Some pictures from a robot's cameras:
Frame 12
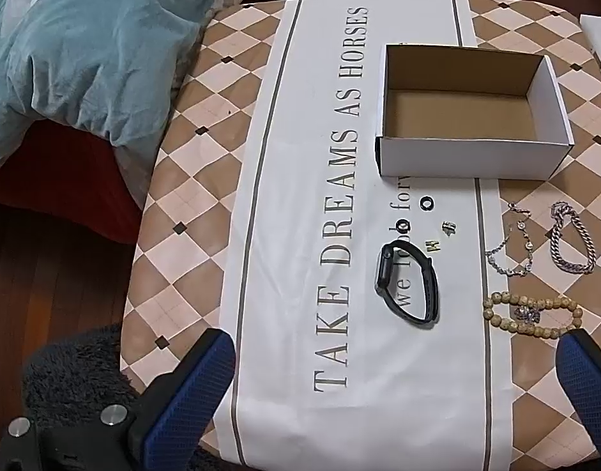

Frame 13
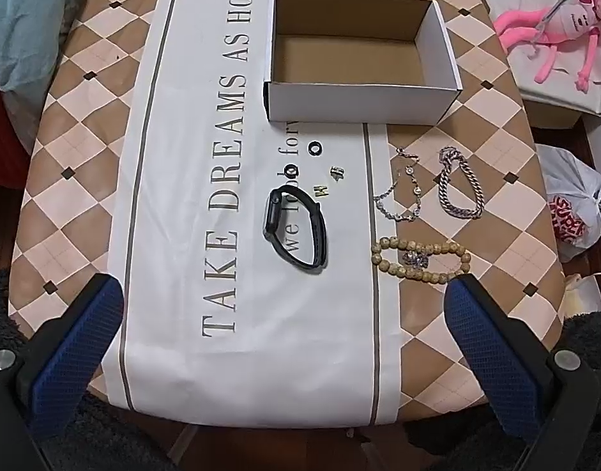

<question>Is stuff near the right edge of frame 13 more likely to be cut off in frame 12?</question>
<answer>yes</answer>
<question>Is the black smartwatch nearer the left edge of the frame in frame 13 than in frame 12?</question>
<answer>yes</answer>
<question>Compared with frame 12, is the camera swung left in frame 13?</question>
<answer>no</answer>
